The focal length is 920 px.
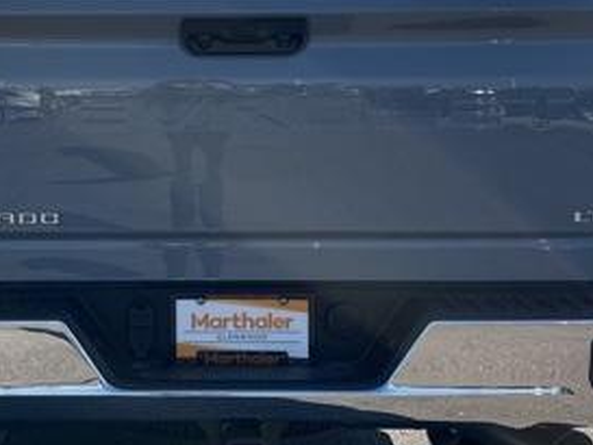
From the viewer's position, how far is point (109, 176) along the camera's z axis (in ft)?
7.91

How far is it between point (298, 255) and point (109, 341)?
0.57 metres

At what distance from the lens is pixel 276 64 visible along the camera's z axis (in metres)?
2.45

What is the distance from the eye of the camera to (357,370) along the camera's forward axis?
2.61 m

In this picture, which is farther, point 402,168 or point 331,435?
point 331,435

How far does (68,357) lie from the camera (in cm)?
240

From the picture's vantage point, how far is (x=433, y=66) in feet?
8.15

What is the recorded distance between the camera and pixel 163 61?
2400 millimetres

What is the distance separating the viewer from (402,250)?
255cm

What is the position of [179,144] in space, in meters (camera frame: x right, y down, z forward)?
(-0.31, -0.21, 2.42)

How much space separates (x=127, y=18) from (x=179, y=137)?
0.35m

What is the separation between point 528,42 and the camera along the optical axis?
8.30ft

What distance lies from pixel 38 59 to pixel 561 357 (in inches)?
62.2

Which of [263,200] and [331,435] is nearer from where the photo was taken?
[263,200]

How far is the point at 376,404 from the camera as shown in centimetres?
252

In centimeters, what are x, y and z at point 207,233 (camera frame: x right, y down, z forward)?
(-24, 3, 248)

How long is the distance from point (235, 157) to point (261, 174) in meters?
0.08

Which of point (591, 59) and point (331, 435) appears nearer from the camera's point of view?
point (591, 59)

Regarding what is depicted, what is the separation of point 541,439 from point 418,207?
0.90m

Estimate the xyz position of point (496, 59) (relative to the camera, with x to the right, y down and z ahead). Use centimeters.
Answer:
(52, -43, 251)

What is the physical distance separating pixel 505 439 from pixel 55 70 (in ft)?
5.79
